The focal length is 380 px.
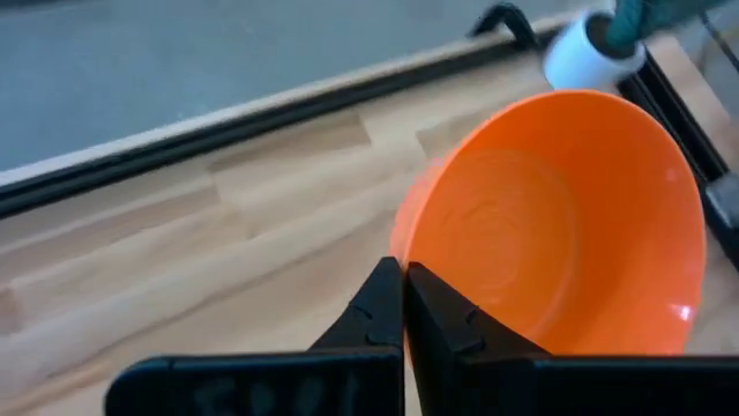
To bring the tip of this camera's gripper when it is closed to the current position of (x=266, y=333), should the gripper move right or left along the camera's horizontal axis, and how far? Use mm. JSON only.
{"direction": "left", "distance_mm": 107}

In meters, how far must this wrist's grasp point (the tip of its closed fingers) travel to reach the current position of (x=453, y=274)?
0.043

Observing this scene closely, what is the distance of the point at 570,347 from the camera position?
154mm

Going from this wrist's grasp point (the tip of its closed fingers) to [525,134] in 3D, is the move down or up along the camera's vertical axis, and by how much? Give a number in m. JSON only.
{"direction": "up", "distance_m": 0.047}

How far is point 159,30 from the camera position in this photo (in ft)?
4.361

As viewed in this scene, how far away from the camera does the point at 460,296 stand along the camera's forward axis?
0.081m

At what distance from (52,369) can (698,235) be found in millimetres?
425

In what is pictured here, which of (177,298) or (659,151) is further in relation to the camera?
(177,298)

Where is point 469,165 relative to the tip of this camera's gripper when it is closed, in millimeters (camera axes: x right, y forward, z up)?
(26, 29, 36)

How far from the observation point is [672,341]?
0.452 feet

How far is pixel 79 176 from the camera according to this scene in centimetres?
32.9

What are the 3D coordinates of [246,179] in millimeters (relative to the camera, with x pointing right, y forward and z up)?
(-127, 376, 32)

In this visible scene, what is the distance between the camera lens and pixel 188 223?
0.351 meters

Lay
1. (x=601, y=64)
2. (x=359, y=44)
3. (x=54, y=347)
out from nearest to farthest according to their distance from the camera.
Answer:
1. (x=54, y=347)
2. (x=601, y=64)
3. (x=359, y=44)

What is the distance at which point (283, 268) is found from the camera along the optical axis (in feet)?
1.181

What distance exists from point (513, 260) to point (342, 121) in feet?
1.002

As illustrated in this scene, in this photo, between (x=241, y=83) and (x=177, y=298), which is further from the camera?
(x=241, y=83)

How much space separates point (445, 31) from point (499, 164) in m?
1.724

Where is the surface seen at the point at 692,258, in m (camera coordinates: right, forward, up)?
(0.122, 0.142, -0.018)

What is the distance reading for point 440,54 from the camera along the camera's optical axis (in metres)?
0.466

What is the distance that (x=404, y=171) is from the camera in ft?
1.382

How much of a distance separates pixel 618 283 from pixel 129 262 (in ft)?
1.194

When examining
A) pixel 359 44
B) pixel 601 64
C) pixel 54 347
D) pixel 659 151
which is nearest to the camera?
pixel 659 151

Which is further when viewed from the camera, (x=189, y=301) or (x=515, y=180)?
(x=189, y=301)

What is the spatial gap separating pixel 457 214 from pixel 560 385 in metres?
0.107

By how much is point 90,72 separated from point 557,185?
5.061 ft

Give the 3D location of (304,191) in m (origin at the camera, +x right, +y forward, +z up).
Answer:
(-0.071, 0.387, 0.021)
